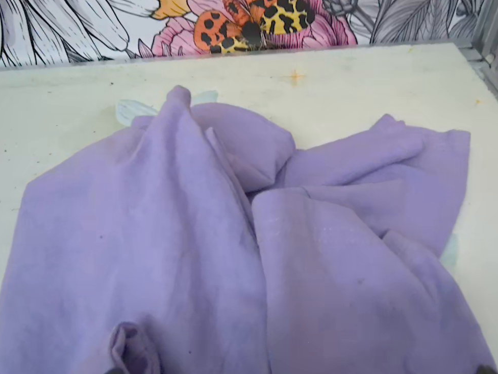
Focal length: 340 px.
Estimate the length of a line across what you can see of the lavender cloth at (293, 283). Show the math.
Actual size ≈ 26.1 cm
Edges: (3, 283), (454, 283)
Size in pixels = 454 - 3 = 451 px
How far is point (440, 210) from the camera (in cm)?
25.9
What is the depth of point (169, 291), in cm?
16.2
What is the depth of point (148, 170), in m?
0.18
